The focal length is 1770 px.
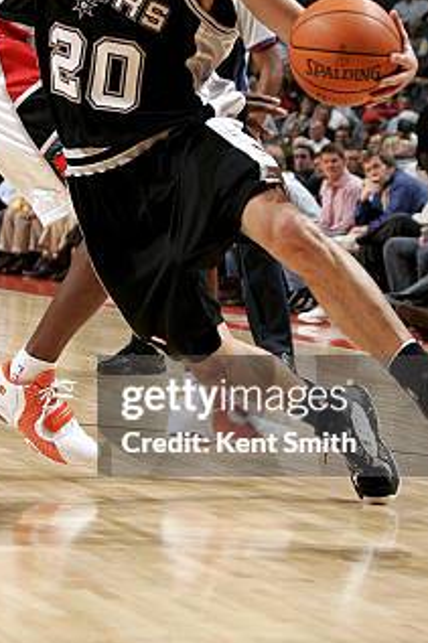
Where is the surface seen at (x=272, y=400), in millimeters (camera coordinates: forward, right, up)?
(4712, 155, -209)

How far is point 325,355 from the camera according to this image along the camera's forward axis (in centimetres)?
890

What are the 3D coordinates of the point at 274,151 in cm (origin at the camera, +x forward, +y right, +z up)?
(1089, 38, 105)

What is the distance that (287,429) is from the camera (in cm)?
556

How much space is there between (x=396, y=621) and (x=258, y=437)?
2.25m

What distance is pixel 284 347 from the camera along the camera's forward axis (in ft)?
21.2

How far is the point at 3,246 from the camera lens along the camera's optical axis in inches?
575

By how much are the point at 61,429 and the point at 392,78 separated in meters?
1.43

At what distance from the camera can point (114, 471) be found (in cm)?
494

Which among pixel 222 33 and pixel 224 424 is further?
pixel 224 424

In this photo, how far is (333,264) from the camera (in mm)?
4082

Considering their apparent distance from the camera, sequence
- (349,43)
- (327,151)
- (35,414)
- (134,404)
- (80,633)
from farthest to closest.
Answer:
(327,151), (134,404), (35,414), (349,43), (80,633)

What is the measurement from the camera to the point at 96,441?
17.7 ft

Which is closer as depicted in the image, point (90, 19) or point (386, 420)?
point (90, 19)

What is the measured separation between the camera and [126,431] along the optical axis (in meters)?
5.63

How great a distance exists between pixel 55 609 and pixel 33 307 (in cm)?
785

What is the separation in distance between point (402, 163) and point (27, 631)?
32.3ft

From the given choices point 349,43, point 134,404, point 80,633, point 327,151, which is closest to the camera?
point 80,633

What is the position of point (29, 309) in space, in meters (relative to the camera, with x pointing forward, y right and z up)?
(10.86, -1.13, 0.07)

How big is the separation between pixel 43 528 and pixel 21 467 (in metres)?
0.92

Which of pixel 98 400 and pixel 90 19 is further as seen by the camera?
pixel 98 400

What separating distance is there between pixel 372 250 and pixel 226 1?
7.01 metres

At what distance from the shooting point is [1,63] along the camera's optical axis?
5.55 meters
